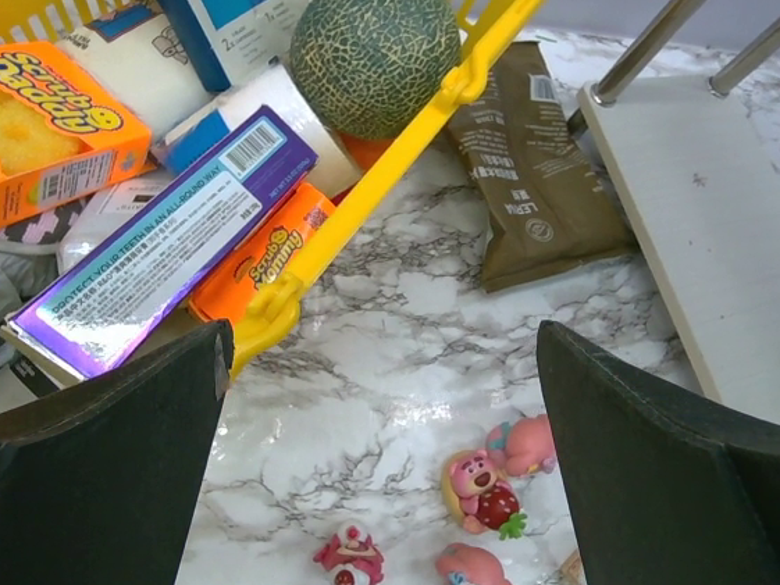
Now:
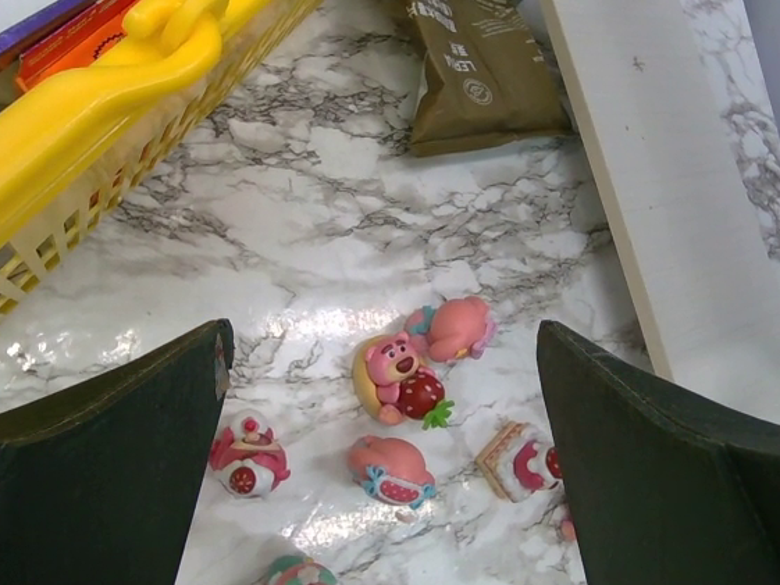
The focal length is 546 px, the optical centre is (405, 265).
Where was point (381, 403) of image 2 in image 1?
[464, 514]
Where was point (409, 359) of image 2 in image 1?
[486, 474]
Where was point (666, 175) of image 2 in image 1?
[738, 283]
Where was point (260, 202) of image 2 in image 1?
[359, 341]
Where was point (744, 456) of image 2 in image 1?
on the gripper
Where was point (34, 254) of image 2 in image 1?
hidden
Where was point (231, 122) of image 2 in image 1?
[335, 278]
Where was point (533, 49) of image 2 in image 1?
[592, 180]
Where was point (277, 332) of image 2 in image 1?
[375, 450]
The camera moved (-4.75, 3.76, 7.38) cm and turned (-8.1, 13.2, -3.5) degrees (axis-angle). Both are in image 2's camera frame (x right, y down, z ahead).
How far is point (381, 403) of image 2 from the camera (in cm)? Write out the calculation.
In image 1: (464, 514)
Lens distortion: small
Corrected for the turn = (464, 514) rotated by (8.1, -13.2, 3.5) degrees = (325, 426)
Parallax in x = 325 − 381 = -56 px
Pixels from centre = 325 − 405 = -80 px
Depth = (focal length × move right − pixels from centre × move ahead) / parallax = (546 × (-4.75) − (-80) × 7.38) / (-56) = (-2593.5 − (-590.4)) / (-56) = -2003.1 / (-56) = 35.8 cm
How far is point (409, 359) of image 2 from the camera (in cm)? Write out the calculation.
In image 1: (486, 474)
Lens distortion: small
Corrected for the turn = (486, 474) rotated by (8.1, -13.2, 3.5) degrees = (349, 389)
Parallax in x = 349 − 409 = -60 px
Pixels from centre = 349 − 405 = -56 px
Depth = (focal length × move right − pixels from centre × move ahead) / parallax = (546 × (-4.75) − (-56) × 7.38) / (-60) = (-2593.5 − (-413.28)) / (-60) = -2180.22 / (-60) = 36.3 cm
